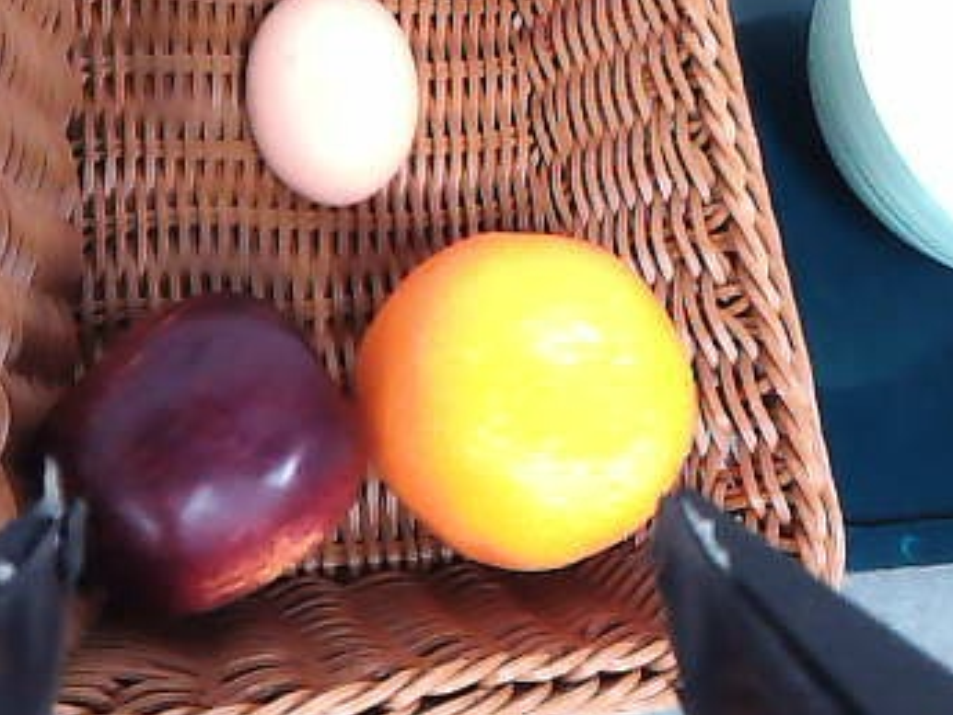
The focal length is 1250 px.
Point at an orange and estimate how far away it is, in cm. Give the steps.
Position in the image: (526, 385)
Edge pixels: (414, 510), (642, 282)
Size in pixels = √((642 − 414)² + (510 − 282)²) = 322 px
Physical size ≈ 7.3 cm
Depth = focal length × physical size ÷ size in pixels = 1250 × 7.3 ÷ 322 = 28.3 cm
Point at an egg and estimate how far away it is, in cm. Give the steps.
Position in the image: (330, 59)
Edge pixels: (247, 95), (418, 95)
Size in pixels = 418 − 247 = 171 px
Physical size ≈ 4.3 cm
Depth = focal length × physical size ÷ size in pixels = 1250 × 4.3 ÷ 171 = 31.4 cm
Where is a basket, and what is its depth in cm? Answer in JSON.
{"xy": [98, 189], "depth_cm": 31.7}
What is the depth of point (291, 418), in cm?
25.2
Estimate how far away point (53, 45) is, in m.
0.31
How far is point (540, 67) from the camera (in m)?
0.36
